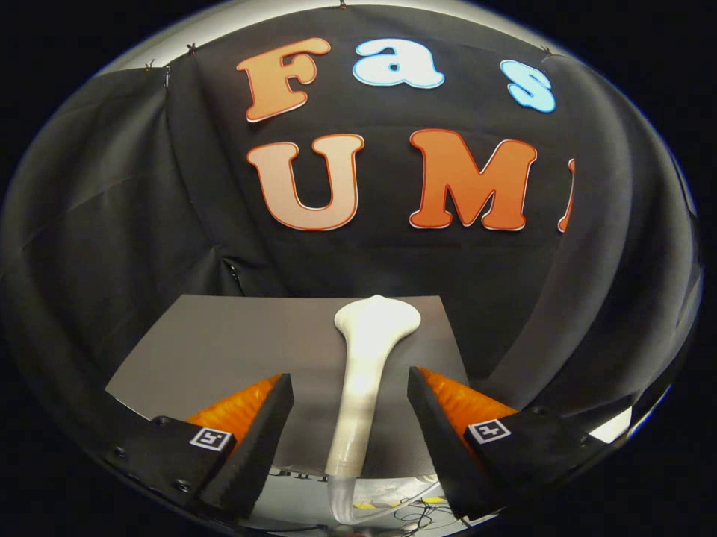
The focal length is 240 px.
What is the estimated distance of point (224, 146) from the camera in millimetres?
672

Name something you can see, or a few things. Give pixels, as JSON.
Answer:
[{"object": "black cloth wall", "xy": [110, 224]}, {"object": "white garment steamer", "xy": [376, 323]}]

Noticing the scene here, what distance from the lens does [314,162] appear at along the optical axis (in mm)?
697

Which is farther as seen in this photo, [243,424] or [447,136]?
[447,136]

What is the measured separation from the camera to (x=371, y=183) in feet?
2.317

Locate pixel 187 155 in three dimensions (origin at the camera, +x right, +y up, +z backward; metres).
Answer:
(-0.647, 0.505, -0.637)

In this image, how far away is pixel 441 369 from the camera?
0.989 ft

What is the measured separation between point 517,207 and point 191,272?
123.0 centimetres

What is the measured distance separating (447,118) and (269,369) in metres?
0.805

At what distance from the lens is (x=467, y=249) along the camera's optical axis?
0.749 meters

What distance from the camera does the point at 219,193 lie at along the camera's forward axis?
0.780 meters

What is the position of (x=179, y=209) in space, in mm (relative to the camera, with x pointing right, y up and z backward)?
(-688, 266, -712)

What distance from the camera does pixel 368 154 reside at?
2.143 feet

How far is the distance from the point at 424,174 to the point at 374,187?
0.539 feet

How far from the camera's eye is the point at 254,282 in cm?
105.3

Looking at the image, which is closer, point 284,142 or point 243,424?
point 243,424

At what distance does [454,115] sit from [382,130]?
23.0 cm
